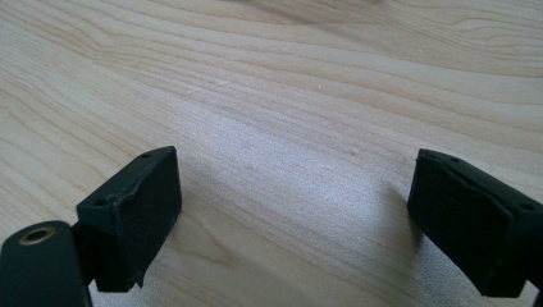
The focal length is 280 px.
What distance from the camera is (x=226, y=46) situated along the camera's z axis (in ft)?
0.446

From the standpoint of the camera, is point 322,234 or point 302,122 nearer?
point 322,234

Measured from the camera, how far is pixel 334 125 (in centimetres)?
11.6

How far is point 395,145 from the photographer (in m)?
0.112

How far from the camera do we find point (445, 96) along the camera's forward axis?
4.83 inches

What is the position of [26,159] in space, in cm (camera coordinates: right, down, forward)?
(-9.6, 0.2, 10.9)

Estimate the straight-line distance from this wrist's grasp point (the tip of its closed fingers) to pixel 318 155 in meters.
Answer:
0.012

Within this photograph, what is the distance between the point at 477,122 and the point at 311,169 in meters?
0.075

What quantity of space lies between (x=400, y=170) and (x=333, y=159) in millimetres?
26

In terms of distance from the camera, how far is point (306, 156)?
4.32 inches

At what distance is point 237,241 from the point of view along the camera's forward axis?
9.5cm

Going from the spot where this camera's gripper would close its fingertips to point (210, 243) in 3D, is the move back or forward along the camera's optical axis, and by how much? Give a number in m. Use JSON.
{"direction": "back", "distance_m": 0.018}

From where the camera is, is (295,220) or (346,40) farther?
(346,40)

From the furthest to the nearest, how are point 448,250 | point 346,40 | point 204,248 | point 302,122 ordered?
1. point 346,40
2. point 302,122
3. point 204,248
4. point 448,250

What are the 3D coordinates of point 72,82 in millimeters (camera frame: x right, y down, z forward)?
(-91, -32, 126)

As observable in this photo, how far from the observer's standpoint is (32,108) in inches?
4.71

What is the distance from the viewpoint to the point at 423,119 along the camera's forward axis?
0.385ft

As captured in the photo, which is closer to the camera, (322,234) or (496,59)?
(322,234)

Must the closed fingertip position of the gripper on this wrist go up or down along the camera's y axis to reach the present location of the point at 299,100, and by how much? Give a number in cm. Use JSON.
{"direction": "up", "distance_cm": 3.0}

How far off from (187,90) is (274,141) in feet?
0.153

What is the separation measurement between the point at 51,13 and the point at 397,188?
0.191 metres

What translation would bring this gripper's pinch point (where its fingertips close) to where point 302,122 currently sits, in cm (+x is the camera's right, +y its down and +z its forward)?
(0.4, -2.0, 0.4)

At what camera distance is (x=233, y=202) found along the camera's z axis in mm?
101

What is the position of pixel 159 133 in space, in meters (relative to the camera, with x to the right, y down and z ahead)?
(-0.046, -0.008, 0.114)

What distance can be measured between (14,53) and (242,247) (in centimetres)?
14.6

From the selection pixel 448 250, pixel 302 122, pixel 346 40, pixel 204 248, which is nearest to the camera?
pixel 448 250

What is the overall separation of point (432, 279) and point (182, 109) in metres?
0.113
